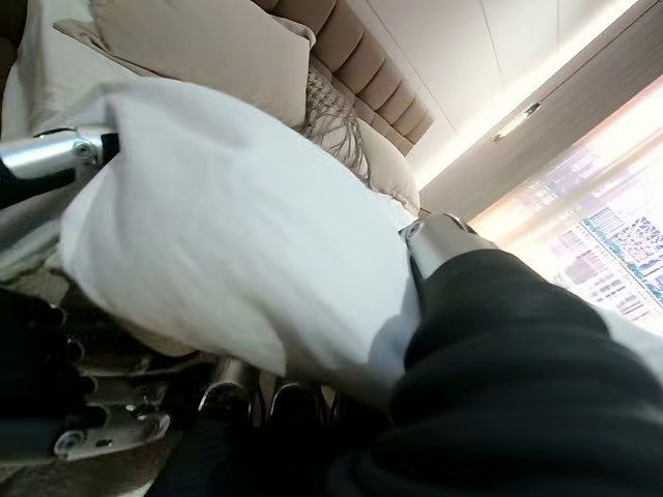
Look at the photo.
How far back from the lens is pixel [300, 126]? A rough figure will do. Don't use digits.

one hundred eleven centimetres

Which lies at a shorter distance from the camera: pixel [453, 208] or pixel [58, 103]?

pixel [58, 103]

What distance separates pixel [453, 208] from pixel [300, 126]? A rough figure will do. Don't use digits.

two hundred twenty centimetres

